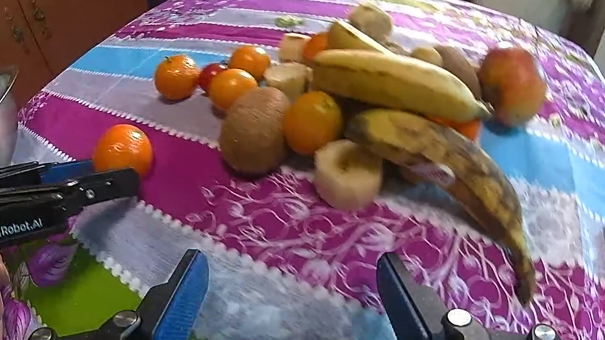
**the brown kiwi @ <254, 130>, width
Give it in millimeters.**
40 mm.

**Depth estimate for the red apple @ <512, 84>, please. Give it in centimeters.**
18.2 cm.

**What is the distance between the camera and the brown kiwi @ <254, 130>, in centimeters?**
18.7 cm.

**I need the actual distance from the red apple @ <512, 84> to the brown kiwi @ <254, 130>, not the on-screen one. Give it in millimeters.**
188 mm.

